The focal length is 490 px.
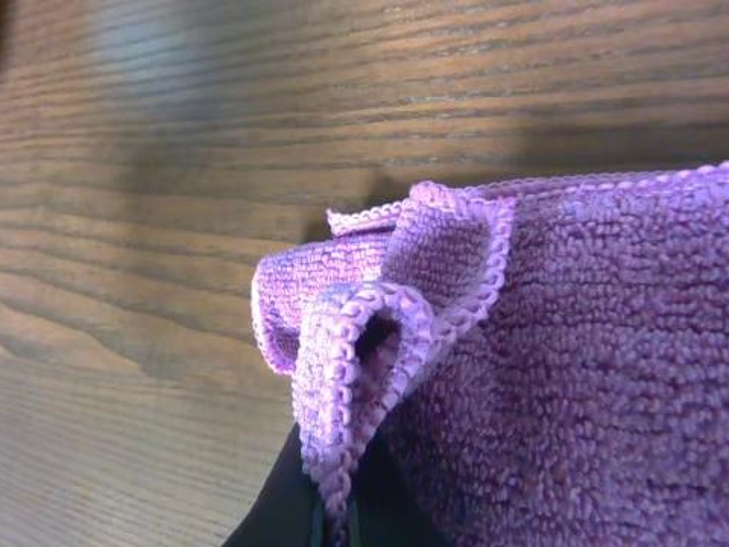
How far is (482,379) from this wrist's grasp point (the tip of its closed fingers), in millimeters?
45

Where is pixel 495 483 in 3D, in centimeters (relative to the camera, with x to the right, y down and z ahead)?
(3.0, 4.8, 11.4)

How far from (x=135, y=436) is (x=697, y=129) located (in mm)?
202

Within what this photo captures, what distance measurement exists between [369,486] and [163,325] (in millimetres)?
137

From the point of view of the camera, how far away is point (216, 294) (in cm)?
17.3

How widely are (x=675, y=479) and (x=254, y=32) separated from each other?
7.05 inches

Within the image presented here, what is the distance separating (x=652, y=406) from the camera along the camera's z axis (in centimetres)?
10.8

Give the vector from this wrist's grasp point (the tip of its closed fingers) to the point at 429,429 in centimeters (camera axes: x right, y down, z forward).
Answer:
(2.3, 0.3, 2.6)

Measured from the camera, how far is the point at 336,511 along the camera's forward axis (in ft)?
0.21

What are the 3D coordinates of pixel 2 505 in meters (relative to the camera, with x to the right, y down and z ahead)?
(-0.165, 0.106, 0.211)

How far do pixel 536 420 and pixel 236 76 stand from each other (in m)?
0.15

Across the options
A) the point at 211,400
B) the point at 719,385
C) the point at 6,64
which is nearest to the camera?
the point at 719,385

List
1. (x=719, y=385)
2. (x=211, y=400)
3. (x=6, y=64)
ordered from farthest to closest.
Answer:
(x=6, y=64)
(x=211, y=400)
(x=719, y=385)

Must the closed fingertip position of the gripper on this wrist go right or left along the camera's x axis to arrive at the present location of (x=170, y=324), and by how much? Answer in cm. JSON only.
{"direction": "left", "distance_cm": 6.6}

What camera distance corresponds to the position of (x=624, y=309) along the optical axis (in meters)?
0.11

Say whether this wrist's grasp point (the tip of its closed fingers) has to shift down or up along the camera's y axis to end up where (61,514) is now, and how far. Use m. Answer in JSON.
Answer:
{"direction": "down", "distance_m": 0.066}

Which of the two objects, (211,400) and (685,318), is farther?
(211,400)

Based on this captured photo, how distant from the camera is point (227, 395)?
168mm

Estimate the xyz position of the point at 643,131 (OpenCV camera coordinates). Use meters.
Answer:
(0.069, -0.035, 0.126)

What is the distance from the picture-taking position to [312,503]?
0.07 metres

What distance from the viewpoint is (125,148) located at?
0.643 feet

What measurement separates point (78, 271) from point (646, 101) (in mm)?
211

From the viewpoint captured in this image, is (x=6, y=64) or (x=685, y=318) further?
(x=6, y=64)

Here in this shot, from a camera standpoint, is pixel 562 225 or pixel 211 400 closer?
pixel 562 225

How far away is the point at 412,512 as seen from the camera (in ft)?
0.21

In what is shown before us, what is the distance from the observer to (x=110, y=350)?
192mm

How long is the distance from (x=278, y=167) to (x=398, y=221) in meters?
0.06
